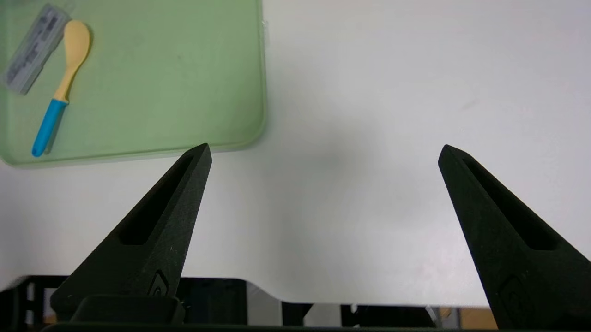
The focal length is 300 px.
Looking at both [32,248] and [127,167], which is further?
[32,248]

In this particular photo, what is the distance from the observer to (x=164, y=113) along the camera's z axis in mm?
354

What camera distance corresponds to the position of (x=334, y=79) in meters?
0.314

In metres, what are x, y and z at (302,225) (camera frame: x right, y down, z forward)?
(0.004, 0.060, 0.315)

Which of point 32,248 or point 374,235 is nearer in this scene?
point 374,235

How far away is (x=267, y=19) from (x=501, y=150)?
275 mm

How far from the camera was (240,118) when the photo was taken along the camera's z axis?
0.333 m

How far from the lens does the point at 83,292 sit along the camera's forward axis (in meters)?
0.061

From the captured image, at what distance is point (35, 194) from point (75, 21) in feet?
0.761

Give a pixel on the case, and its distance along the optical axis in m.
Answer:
[34,55], 0.386 m

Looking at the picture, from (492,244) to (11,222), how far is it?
54.6cm

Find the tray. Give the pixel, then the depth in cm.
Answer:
[161, 92], 35.6 cm

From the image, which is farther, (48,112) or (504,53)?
(48,112)

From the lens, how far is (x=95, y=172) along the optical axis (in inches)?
14.74

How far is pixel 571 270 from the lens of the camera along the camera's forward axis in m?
0.067

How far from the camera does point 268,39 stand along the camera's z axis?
332mm

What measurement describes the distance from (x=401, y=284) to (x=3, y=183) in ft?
1.720

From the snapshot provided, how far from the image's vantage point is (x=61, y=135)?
0.385 metres

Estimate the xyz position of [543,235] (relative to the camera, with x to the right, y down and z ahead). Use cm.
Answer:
(6.3, 1.7, 7.6)
